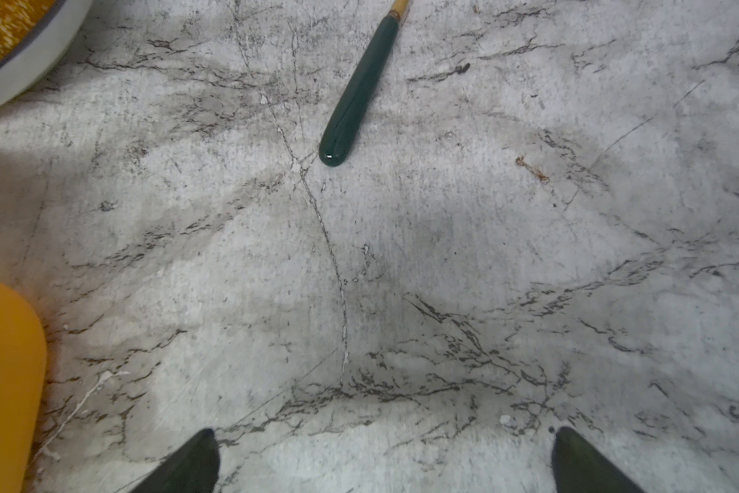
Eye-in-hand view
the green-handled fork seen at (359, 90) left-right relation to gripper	Left.
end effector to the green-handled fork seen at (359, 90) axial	5.2in.
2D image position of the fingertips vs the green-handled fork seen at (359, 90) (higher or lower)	Lower.
